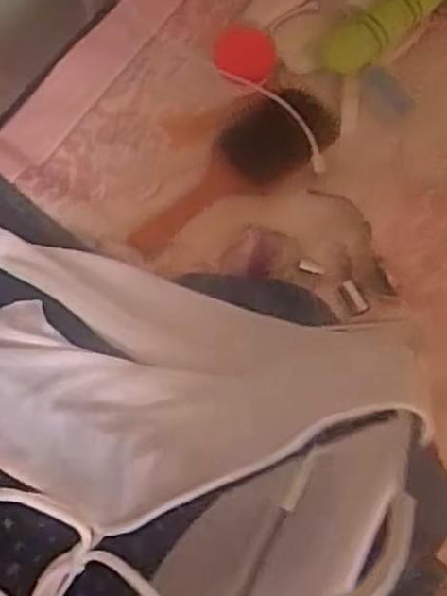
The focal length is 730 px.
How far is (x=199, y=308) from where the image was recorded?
0.621 meters

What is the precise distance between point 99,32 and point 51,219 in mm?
218

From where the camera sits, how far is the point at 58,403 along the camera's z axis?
1.789ft

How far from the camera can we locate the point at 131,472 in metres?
0.522

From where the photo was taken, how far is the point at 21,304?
0.586 metres

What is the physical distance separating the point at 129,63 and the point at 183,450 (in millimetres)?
413

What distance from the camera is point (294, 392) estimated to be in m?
0.536

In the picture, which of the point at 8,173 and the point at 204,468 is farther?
the point at 8,173

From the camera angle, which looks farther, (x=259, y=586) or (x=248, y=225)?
(x=248, y=225)

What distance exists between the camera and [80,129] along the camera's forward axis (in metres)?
0.719

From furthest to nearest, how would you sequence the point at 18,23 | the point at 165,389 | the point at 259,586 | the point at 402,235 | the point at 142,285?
the point at 18,23 → the point at 402,235 → the point at 142,285 → the point at 165,389 → the point at 259,586

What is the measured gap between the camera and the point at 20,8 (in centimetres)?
113.6

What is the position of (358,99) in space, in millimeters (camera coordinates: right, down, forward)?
(138, -204, 736)

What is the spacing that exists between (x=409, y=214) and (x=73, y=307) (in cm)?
33.1

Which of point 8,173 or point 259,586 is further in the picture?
point 8,173

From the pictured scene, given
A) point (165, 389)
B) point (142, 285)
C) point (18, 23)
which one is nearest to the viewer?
point (165, 389)

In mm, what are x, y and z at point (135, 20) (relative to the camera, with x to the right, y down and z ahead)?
(-91, -288, 737)

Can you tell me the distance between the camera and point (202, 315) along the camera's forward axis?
61.7 centimetres

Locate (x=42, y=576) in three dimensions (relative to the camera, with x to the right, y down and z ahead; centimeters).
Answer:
(-11.8, 18.0, 49.4)

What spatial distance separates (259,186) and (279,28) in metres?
0.191

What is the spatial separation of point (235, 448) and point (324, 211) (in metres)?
0.270

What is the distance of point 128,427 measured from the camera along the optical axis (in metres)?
0.535

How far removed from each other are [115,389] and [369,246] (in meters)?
0.267
